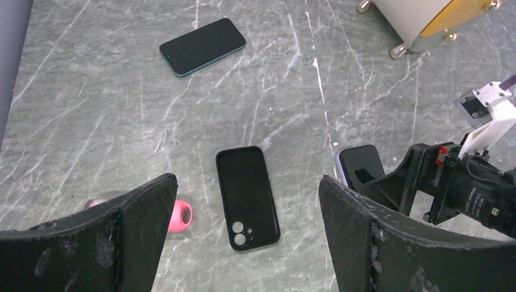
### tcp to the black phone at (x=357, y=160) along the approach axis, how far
Around 17.9 centimeters.

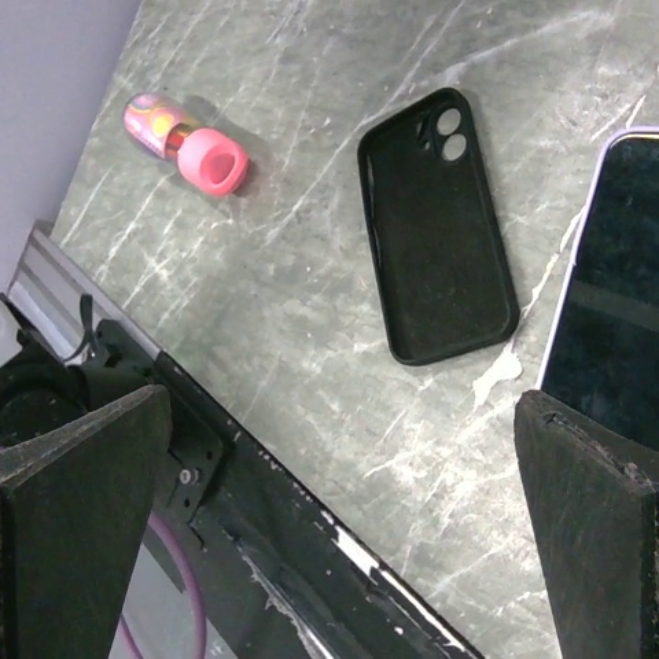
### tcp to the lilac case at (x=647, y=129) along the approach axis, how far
Around 16.2 centimeters.

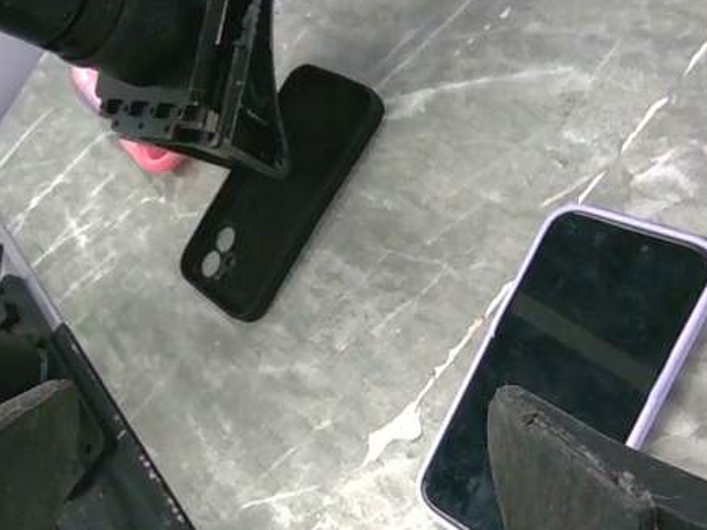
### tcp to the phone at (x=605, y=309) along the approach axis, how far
Around 10.5 centimeters.

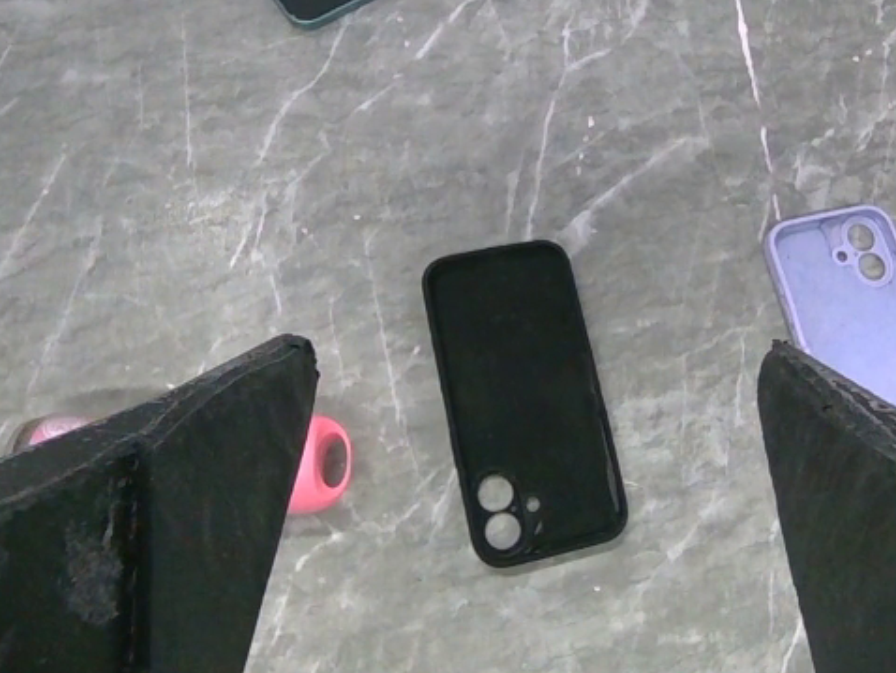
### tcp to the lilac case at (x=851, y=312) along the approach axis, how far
Around 17.6 centimeters.

